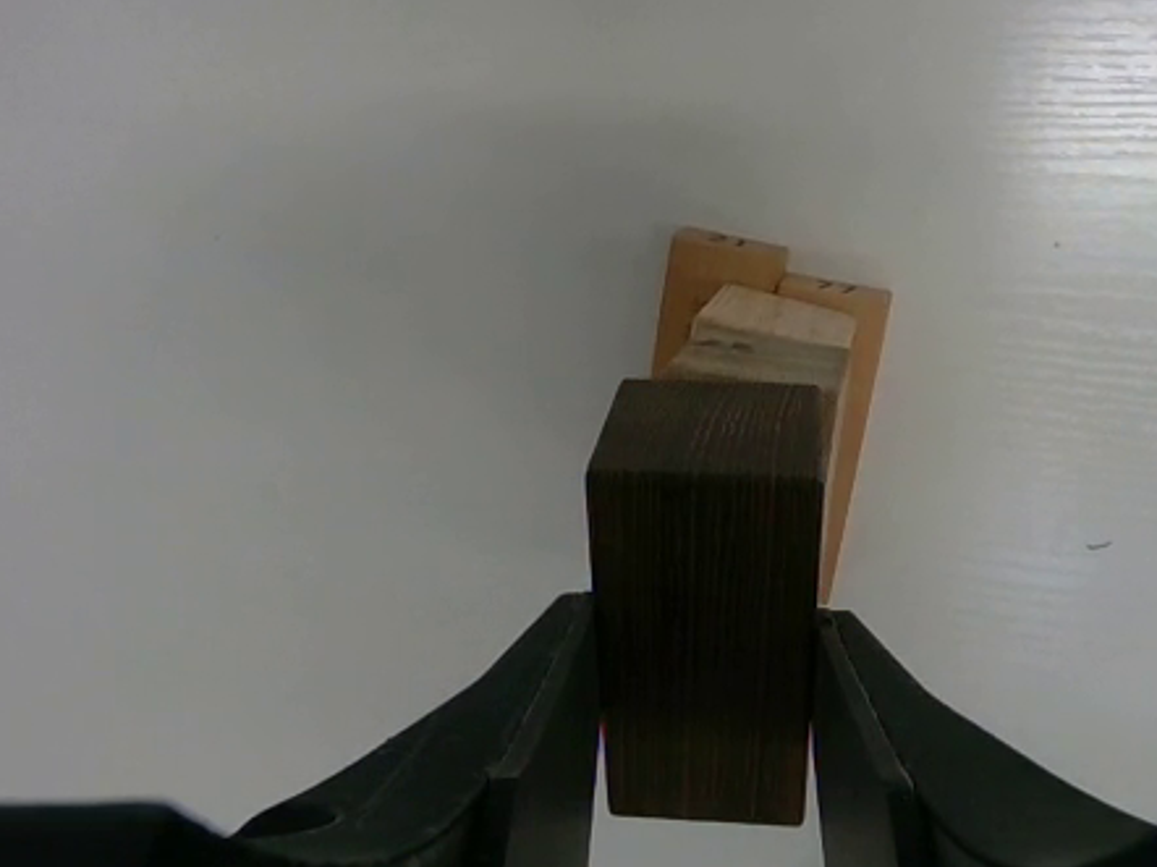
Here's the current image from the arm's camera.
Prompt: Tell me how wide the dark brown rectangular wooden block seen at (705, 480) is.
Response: About 29 millimeters.

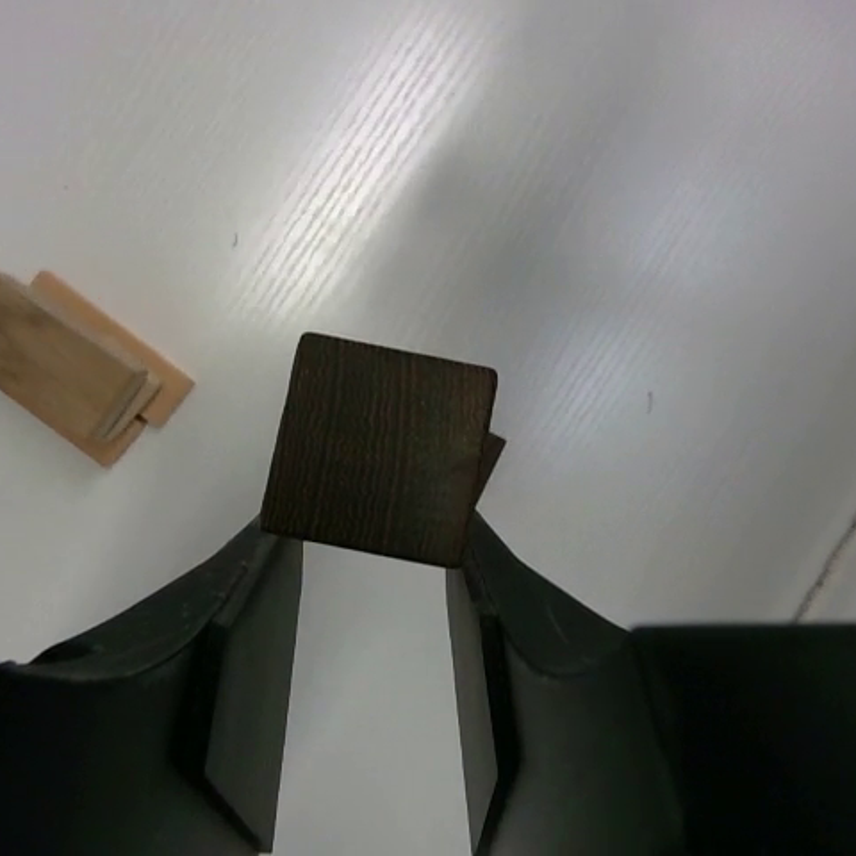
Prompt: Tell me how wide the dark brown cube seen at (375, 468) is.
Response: About 32 millimeters.

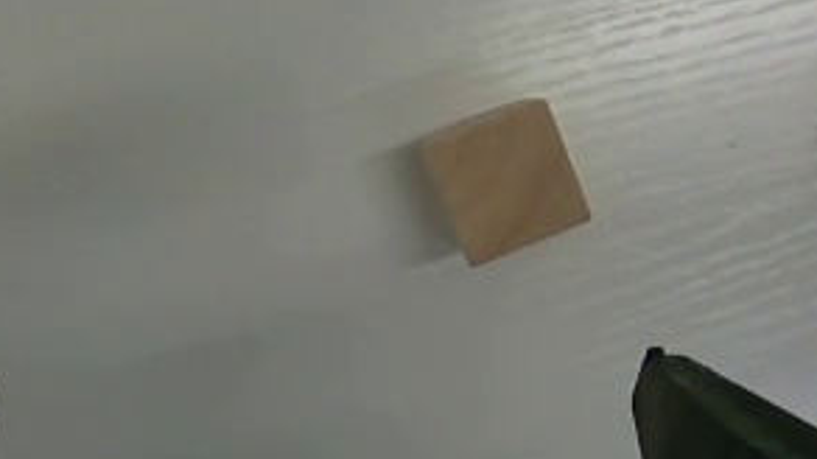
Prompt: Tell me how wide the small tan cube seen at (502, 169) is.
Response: About 29 millimeters.

